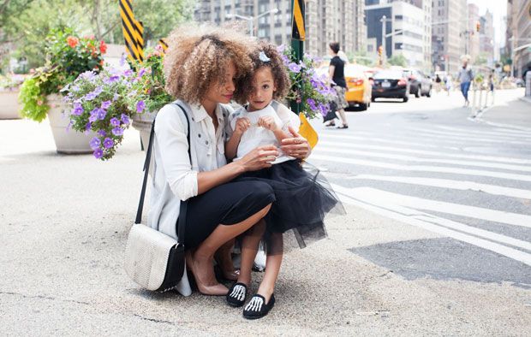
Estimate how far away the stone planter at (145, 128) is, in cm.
477.3
